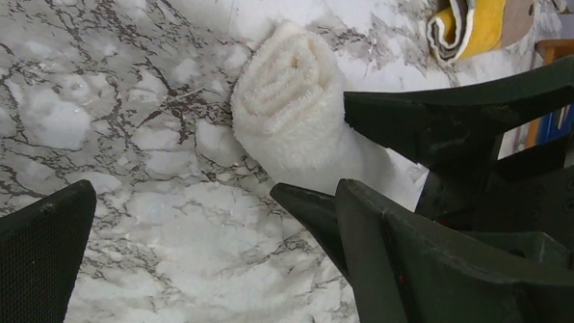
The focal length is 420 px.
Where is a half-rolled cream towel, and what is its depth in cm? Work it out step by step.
Pixel: (295, 135)
Endpoints: (250, 153), (343, 102)
Size in the image = sqrt((343 - 250)^2 + (153 - 102)^2) = 106 px
True size ≈ 6.0 cm
Depth = focal length * true size / size in the image = 420 * 6.0 / 106 = 23.8 cm
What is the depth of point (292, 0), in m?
0.27
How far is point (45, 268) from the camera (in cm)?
11.0
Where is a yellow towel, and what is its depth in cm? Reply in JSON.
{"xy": [484, 20], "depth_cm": 38.2}
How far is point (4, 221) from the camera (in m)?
0.10
